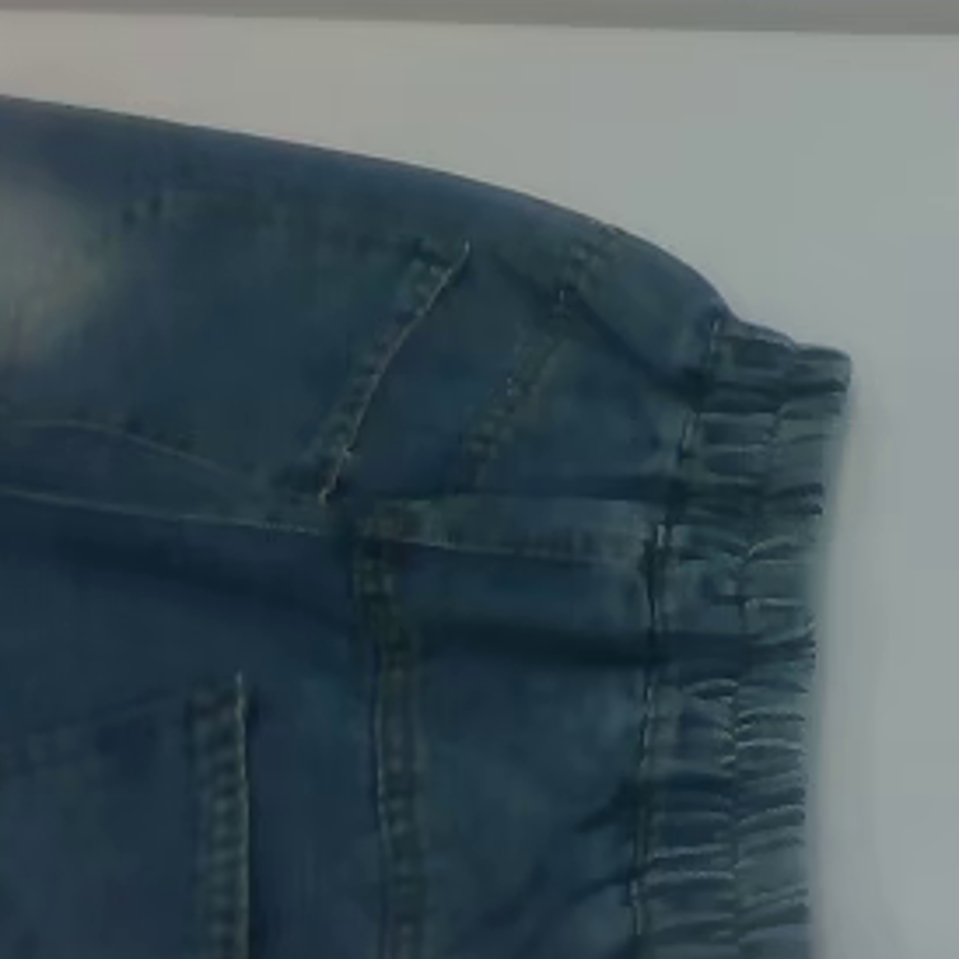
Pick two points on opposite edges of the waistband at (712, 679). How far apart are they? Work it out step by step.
Actual size ≈ 3.9 cm
Edge pixels: (651, 676), (805, 686)
Size in the image = √((805 − 651)² + (686 − 676)²) = 154 px
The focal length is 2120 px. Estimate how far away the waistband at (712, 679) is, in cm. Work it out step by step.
Distance from the camera = focal length × actual size ÷ size in the image = 2120 × 3.9 ÷ 154 = 53.7 cm
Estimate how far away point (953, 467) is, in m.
0.59
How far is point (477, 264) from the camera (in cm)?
62.7
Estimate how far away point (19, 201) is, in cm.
67.0
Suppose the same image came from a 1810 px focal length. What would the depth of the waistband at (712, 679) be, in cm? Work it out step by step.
Distance from the camera = focal length × actual size ÷ size in the image = 1810 × 3.9 ÷ 154 = 45.8 cm
